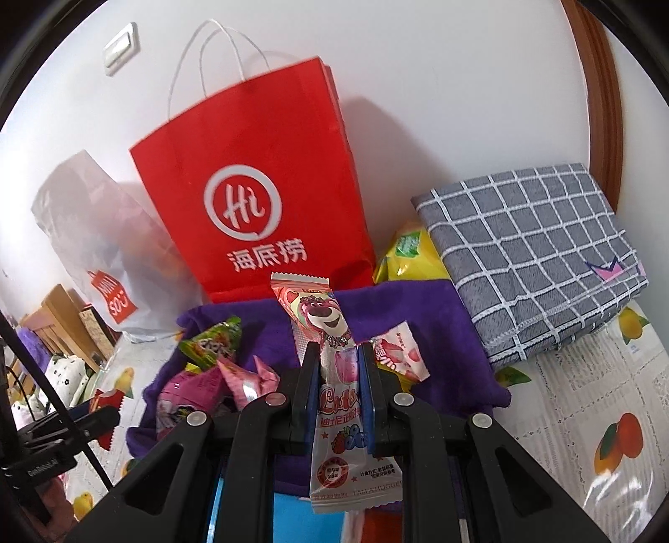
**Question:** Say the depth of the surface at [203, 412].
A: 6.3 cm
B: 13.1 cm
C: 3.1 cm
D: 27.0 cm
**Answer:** A: 6.3 cm

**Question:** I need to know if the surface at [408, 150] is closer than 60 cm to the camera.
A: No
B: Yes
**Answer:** B: Yes

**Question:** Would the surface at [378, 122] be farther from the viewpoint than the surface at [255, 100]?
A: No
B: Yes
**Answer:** B: Yes

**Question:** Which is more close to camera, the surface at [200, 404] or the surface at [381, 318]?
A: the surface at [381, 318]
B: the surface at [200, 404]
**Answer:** B: the surface at [200, 404]

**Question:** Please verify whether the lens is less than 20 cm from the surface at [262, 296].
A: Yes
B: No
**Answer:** B: No

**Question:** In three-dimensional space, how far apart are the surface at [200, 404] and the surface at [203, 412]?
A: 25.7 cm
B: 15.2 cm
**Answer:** B: 15.2 cm

